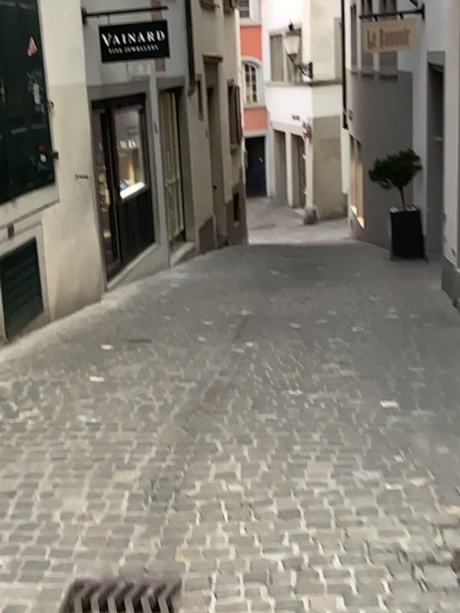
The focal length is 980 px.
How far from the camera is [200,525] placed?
3611 millimetres

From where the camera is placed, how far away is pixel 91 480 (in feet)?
13.5

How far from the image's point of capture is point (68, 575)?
10.8 ft

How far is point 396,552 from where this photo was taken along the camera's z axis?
128 inches

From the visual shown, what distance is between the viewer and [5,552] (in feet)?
11.3

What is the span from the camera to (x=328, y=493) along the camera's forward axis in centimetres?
383
